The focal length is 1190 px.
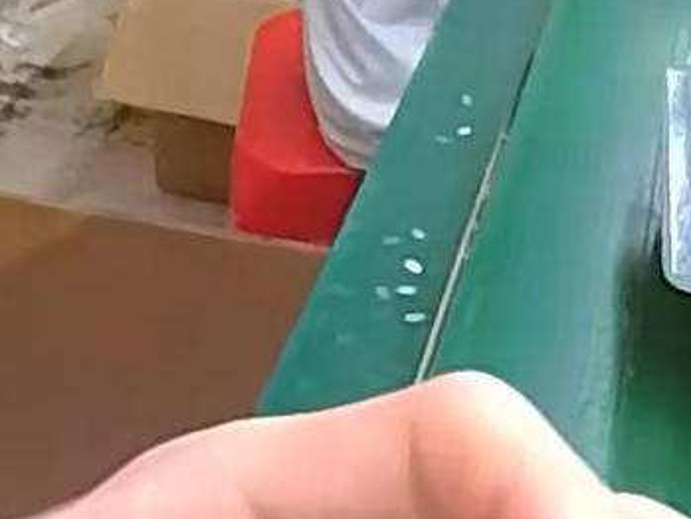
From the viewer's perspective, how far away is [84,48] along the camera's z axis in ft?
6.773

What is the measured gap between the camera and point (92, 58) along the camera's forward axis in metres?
2.057

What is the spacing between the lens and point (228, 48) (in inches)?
79.20

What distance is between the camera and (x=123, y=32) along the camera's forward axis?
2080 mm

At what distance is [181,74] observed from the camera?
6.862ft
